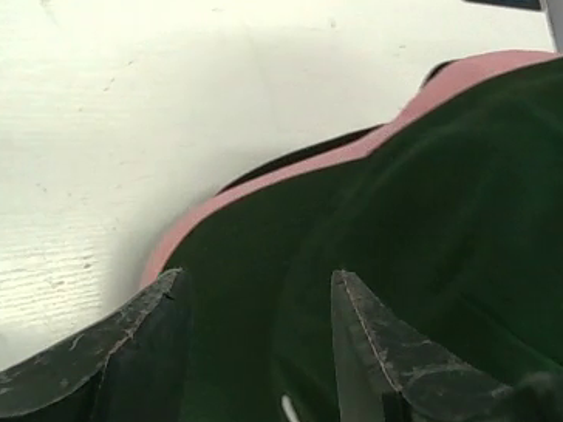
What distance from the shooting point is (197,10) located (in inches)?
14.81

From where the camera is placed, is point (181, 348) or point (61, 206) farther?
point (61, 206)

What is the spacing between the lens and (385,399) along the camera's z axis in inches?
2.85

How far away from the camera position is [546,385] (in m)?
0.04

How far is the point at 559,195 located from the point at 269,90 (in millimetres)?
250

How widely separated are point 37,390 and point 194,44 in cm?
32.0

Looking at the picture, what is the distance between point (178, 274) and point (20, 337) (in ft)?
0.61

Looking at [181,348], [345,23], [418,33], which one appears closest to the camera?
[181,348]

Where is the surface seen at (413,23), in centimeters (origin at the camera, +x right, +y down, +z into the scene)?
(10.3, -14.5, 47.2)

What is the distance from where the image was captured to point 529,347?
156 mm

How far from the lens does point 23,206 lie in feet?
1.00

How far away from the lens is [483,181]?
0.17 m

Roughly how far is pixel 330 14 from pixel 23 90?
0.22 m

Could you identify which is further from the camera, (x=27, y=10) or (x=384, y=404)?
(x=27, y=10)

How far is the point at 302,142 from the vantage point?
15.61 inches

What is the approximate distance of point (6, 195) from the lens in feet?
0.98

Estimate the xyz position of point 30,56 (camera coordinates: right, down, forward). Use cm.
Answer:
(-13.2, -8.1, 31.9)

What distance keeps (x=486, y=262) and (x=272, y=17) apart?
284 millimetres

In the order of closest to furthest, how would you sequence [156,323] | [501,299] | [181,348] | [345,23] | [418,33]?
[156,323], [181,348], [501,299], [345,23], [418,33]

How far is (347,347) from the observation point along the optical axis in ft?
0.33

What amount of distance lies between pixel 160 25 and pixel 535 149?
0.831 feet

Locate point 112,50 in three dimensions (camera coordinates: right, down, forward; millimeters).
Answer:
(-96, -91, 343)

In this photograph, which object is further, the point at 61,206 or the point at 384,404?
the point at 61,206
